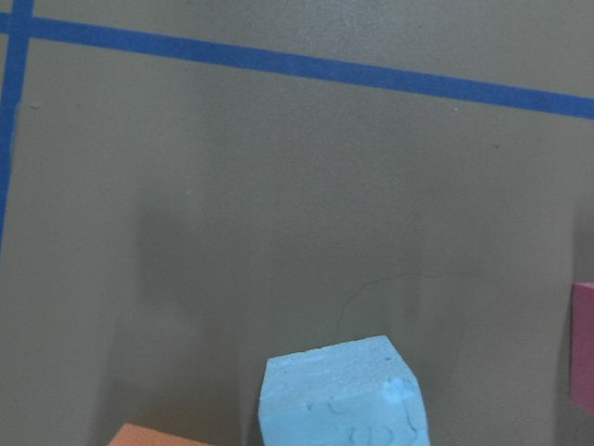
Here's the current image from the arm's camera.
Operator: Compute the depth of the point at (376, 299) in camera coordinates. In inches, please. A rough figure will do. Leave out the unit.
Robot: 8
Operator: the depth at the point at (188, 426), in inches? A rough figure will do. Leave out the unit.
Robot: 8
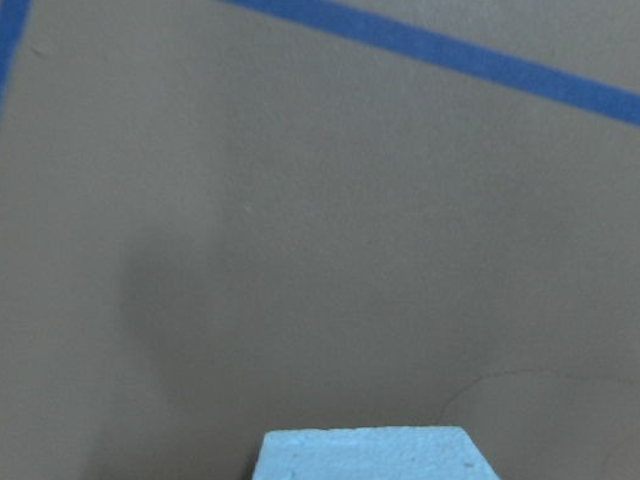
Operator: Compute the depth of the point at (240, 47) in camera coordinates. In inches, please. A rough figure will do. Leave out the unit.
Robot: 7
Operator: the depth at the point at (582, 446), in inches? A rough figure will do. Leave out the unit.
Robot: 8
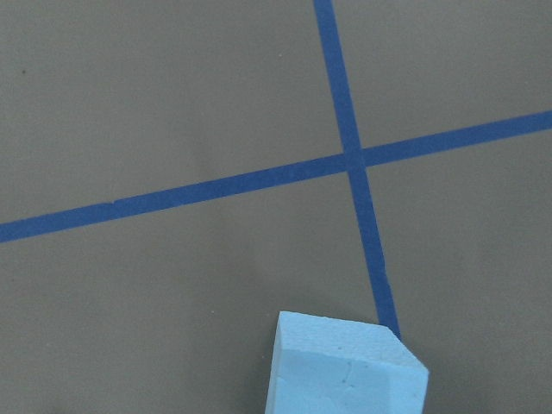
Operator: Compute the depth of the point at (170, 99) in camera coordinates. In inches, please. A rough figure will do. Leave out the unit.
Robot: 8
Operator: the depth at the point at (386, 158), in inches? A rough figure will do. Leave out the unit.
Robot: 9
